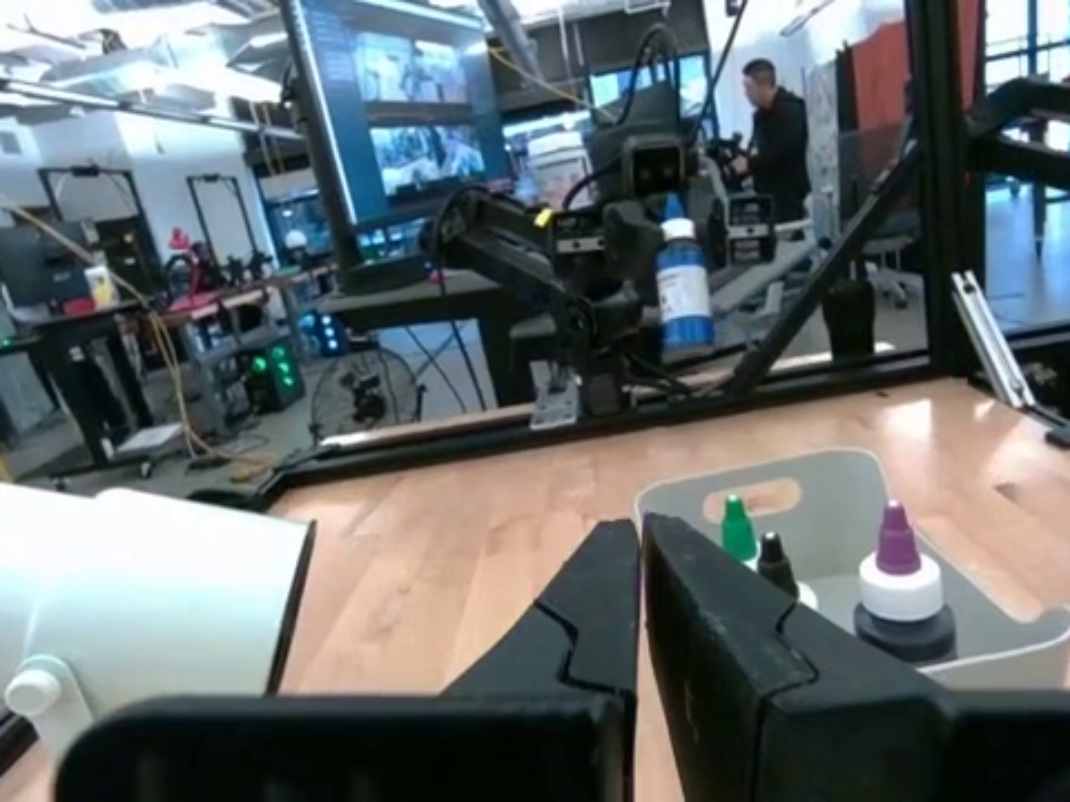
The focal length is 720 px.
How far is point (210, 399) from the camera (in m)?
3.912
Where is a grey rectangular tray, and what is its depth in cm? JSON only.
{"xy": [814, 493], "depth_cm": 42.4}
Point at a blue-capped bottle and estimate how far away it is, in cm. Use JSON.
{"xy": [685, 308], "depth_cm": 50.0}
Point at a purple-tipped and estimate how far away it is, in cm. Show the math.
Location: (899, 558)
Edge pixels: (898, 502), (898, 573)
Size in the image = 573 - 502 = 71 px
Actual size: about 2.5 cm
Distance = focal length * actual size / size in the image = 720 * 2.5 / 71 = 25.4 cm
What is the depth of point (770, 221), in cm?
58.7
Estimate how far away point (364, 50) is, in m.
1.284
